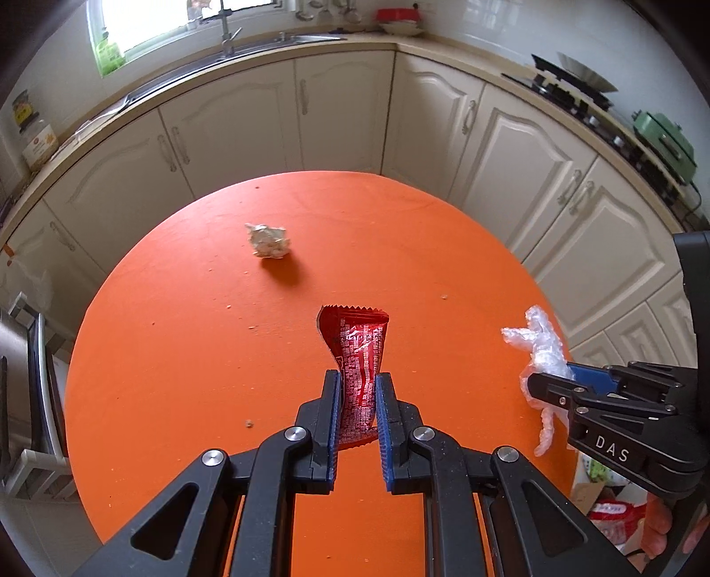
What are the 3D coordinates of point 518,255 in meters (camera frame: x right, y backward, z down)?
(0.612, -0.885, -0.207)

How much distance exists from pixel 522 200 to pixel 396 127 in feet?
1.999

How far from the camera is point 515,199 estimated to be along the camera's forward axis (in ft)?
2.488

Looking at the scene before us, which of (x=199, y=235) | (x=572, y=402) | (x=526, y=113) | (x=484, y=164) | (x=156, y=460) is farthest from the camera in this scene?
(x=484, y=164)

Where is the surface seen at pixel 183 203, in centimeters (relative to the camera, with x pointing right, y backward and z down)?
(-56.7, -72.2, -35.0)

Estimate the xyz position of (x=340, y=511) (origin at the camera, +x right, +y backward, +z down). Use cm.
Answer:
(-1.1, -16.3, 14.8)

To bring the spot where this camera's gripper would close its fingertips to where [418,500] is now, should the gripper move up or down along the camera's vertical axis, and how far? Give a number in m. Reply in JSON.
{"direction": "down", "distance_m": 0.109}

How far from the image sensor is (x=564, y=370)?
0.156 metres

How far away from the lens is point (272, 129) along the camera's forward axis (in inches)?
28.64

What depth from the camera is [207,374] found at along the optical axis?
20.5cm

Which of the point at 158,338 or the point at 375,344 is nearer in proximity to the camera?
the point at 375,344

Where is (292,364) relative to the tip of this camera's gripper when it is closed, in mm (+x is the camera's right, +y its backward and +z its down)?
(-51, -84, 8)

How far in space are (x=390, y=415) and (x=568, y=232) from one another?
0.910 metres

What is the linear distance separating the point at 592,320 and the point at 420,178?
35.87 inches

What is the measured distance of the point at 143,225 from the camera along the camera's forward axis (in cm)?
66.2

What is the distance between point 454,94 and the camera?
2.183ft

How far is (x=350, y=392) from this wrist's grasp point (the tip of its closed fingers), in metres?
0.011

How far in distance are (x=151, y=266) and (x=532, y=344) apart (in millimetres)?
388

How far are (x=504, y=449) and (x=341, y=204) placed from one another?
0.287m

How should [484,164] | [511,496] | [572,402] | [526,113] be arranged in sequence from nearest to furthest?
[511,496], [572,402], [526,113], [484,164]

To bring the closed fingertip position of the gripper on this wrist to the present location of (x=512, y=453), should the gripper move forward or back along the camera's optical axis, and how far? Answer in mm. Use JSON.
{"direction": "back", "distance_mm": 67}

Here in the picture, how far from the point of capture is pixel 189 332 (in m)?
0.222

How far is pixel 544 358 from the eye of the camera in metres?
0.161

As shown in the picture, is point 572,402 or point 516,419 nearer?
point 572,402

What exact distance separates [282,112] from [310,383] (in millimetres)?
870

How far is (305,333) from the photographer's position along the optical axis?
227 mm
